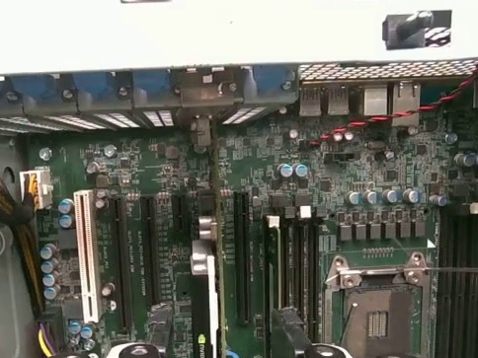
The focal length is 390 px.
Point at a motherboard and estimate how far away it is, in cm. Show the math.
Pixel: (312, 208)
Opposite edges: (46, 287), (448, 246)
Size in the image = sqrt((448 - 46)^2 + (287 - 246)^2) = 404 px
True size: about 27.7 cm
Distance = focal length * true size / size in the image = 390 * 27.7 / 404 = 26.7 cm
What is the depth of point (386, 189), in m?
0.264
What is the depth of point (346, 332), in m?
0.273
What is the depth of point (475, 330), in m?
0.278
